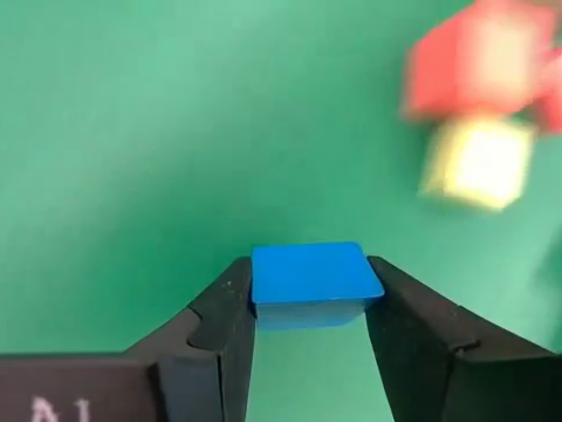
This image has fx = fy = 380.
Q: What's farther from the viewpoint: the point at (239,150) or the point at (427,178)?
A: The point at (427,178)
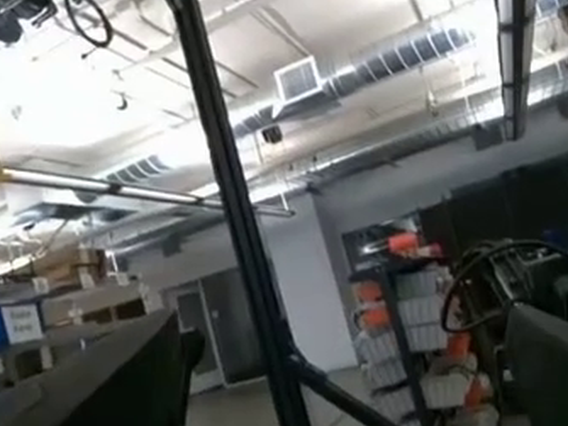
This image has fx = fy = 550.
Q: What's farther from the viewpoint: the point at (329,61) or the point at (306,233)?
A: The point at (306,233)
